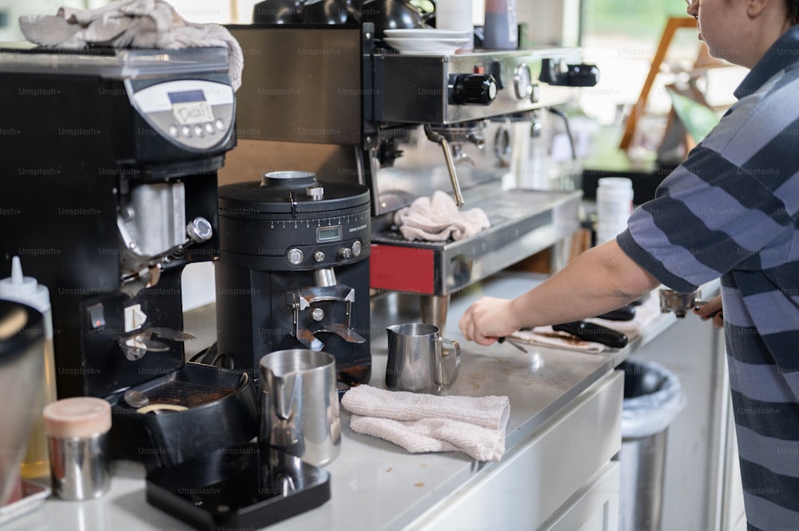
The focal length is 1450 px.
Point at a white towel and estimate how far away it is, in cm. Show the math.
Location: (431, 420)
Edges: (341, 404), (504, 431)
Size in pixels = √((504 − 341)² + (431 − 404)²) = 165 px
Physical size ≈ 19.5 cm
Depth = focal length × physical size / size in pixels = 1450 × 19.5 / 165 = 171.4 cm
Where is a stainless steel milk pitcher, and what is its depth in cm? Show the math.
Location: (300, 405)
Edges: (289, 350), (312, 464)
Size in pixels = √((312 − 289)² + (464 − 350)²) = 116 px
Physical size ≈ 13.0 cm
Depth = focal length × physical size / size in pixels = 1450 × 13.0 / 116 = 162.5 cm
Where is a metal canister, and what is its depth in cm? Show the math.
Location: (79, 447)
Edges: (77, 397), (81, 500)
Size in pixels = √((81 − 77)² + (500 − 397)²) = 103 px
Physical size ≈ 11.0 cm
Depth = focal length × physical size / size in pixels = 1450 × 11.0 / 103 = 154.9 cm
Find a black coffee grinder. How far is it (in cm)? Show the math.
Location: (294, 271)
Edges: (281, 172), (339, 380)
Size in pixels = √((339 − 281)² + (380 − 172)²) = 216 px
Physical size ≈ 26.5 cm
Depth = focal length × physical size / size in pixels = 1450 × 26.5 / 216 = 177.9 cm
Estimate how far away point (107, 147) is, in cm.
151.9
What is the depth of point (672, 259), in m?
1.572
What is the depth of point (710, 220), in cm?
154.9
